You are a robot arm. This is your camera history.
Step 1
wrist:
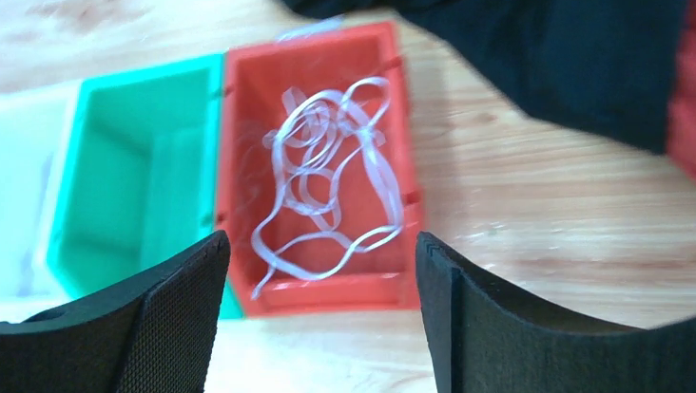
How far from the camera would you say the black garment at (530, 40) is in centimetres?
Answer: 28.1 cm
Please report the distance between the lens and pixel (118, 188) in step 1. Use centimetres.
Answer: 31.9 cm
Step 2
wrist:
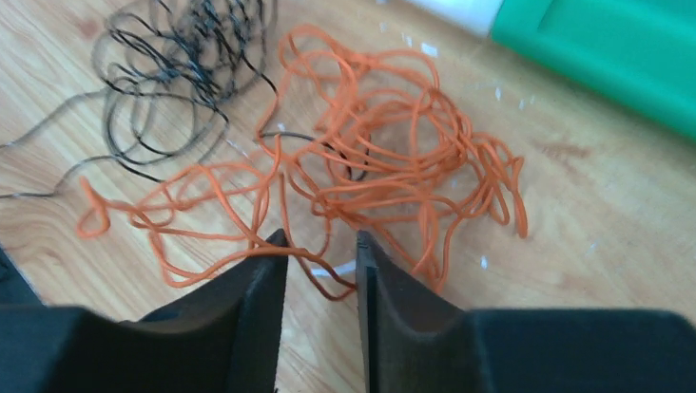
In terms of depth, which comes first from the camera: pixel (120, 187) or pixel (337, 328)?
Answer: pixel (337, 328)
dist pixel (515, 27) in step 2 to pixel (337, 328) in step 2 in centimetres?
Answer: 13.4 cm
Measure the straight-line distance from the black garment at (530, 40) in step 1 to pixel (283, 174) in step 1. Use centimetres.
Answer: 20.1 cm
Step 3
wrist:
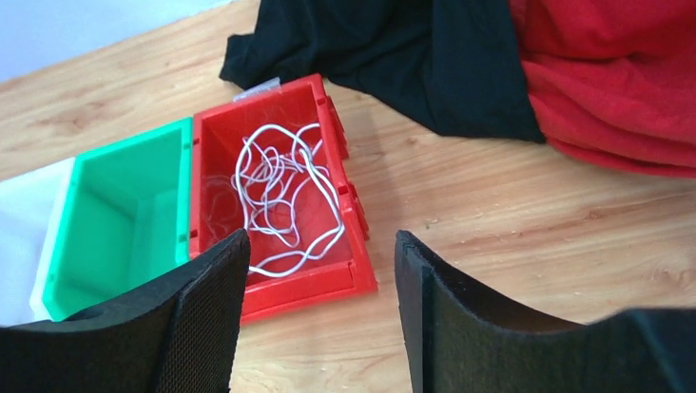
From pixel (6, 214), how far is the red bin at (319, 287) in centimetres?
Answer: 34.0 cm
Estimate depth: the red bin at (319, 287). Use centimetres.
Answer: 29.4 cm
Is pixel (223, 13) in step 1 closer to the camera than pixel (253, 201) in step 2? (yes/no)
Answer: no
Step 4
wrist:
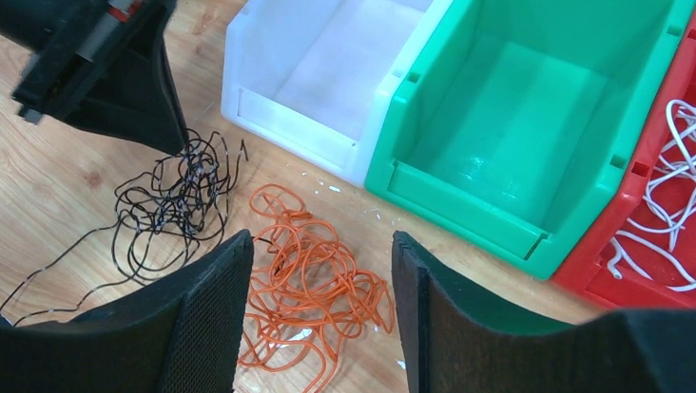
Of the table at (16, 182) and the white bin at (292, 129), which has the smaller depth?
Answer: the white bin
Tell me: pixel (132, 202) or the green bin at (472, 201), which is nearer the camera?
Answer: the green bin at (472, 201)
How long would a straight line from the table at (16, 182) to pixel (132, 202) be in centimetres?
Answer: 11.3 cm
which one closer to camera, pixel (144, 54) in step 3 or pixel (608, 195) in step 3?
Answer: pixel (608, 195) in step 3
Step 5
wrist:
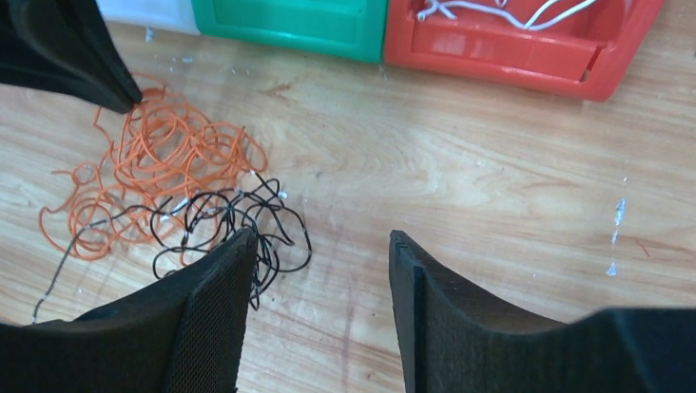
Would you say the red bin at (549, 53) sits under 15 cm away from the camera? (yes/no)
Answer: no
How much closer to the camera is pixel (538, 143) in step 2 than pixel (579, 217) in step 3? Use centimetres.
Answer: 13.9 cm
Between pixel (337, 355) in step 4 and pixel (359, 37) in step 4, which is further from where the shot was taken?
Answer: pixel (359, 37) in step 4
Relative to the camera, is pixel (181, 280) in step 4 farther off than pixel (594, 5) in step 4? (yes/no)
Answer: no
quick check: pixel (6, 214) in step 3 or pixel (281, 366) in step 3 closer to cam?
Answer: pixel (281, 366) in step 3
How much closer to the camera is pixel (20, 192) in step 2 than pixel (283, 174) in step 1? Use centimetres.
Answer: 10.3 cm
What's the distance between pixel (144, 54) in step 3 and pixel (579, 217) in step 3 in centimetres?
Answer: 57.7 cm
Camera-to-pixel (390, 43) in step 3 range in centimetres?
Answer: 41.8 cm
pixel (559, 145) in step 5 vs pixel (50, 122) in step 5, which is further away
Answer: pixel (50, 122) in step 5
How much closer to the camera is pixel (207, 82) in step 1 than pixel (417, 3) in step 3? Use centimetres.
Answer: 10.5 cm
